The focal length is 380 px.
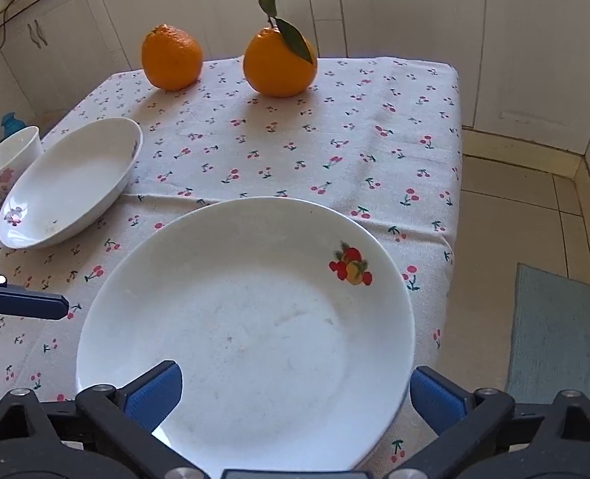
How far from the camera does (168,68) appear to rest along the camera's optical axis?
43.5 cm

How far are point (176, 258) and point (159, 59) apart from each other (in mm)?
326

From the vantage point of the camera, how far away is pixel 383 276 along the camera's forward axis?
19.1cm

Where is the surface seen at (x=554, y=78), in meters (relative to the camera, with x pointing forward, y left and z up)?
(0.794, -0.700, 0.465)

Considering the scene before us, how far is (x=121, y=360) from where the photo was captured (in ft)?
0.65

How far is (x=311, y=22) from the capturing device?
0.97m

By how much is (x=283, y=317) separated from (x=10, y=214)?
0.33m

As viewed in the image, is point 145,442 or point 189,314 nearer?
point 145,442

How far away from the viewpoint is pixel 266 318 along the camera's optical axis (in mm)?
213

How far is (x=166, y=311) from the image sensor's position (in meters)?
0.22

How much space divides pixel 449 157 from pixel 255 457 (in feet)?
0.90

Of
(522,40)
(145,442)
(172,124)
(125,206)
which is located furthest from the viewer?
(522,40)

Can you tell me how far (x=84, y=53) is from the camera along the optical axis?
1263 millimetres

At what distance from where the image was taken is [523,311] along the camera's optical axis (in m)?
0.75

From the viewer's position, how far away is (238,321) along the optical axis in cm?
21.5

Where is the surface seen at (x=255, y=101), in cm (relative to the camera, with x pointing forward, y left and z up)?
(41.0, 4.4, 15.7)

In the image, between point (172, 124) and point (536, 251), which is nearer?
point (172, 124)

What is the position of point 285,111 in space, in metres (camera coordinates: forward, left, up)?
(0.383, 0.010, 0.134)

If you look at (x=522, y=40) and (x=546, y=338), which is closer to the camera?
(x=546, y=338)

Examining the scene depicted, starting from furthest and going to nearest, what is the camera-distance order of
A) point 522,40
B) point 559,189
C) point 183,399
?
point 559,189 → point 522,40 → point 183,399

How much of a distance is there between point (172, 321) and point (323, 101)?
0.28 m

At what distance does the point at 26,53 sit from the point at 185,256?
1871 mm

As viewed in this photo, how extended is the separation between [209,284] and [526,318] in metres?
0.78
